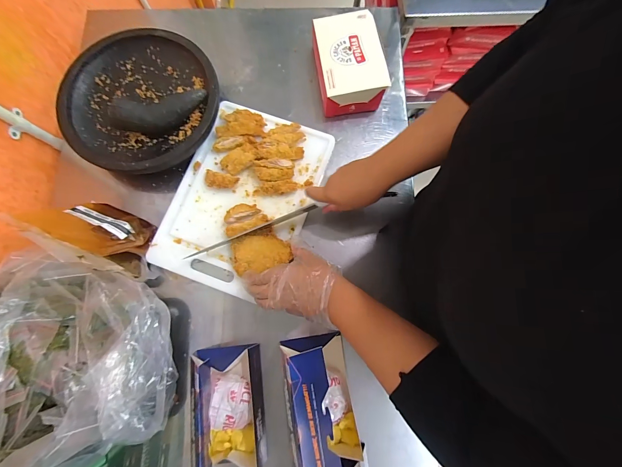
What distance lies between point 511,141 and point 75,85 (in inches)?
28.63

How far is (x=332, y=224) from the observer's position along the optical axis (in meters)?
0.606

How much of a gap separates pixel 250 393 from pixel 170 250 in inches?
10.99

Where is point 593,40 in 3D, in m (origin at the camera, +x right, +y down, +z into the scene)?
(0.222, -0.152, 0.233)

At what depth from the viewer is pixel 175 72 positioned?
587 mm

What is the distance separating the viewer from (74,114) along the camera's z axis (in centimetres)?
55.3

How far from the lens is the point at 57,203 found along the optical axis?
0.638 m

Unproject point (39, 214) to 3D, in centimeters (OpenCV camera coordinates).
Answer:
(-40.6, -2.9, 44.3)

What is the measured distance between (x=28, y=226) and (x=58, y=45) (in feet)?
1.681

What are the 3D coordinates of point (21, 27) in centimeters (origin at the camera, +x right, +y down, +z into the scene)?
(-56.8, -40.5, 57.7)

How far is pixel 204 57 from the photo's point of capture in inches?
21.86

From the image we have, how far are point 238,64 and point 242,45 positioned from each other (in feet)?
0.143

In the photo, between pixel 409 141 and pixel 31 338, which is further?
pixel 31 338

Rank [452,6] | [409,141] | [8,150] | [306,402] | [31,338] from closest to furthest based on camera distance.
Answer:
1. [306,402]
2. [409,141]
3. [31,338]
4. [8,150]
5. [452,6]

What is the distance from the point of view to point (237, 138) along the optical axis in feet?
1.833

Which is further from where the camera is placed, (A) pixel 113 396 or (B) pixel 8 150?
(B) pixel 8 150

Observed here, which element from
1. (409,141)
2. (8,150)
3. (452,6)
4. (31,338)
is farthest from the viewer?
(452,6)

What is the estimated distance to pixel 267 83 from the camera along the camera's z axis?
61.7cm

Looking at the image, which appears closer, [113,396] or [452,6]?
[113,396]

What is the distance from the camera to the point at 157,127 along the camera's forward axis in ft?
1.743

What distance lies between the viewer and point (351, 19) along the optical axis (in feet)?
1.840

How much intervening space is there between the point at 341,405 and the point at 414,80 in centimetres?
91.8

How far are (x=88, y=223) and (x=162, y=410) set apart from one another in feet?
1.018
